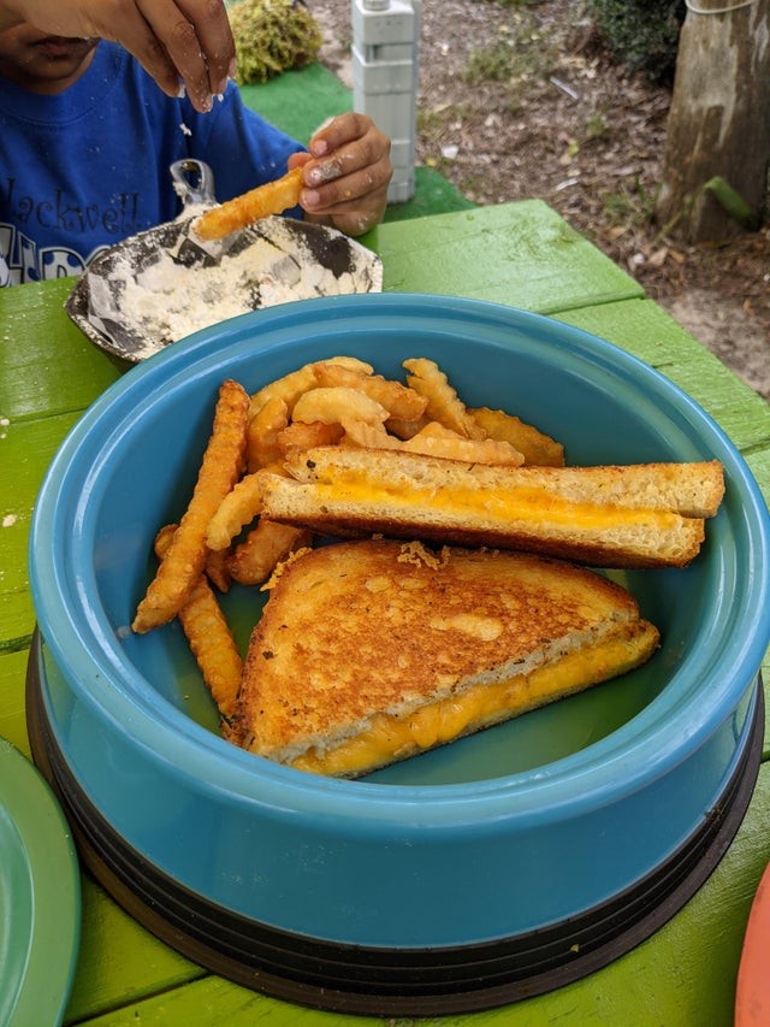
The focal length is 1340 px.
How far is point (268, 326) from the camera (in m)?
0.439
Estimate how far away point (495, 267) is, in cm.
57.7
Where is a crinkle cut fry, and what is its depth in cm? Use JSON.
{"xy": [199, 512], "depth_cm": 40.0}
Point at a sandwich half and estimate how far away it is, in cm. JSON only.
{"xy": [504, 503], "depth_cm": 38.3}
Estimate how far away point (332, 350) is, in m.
0.443
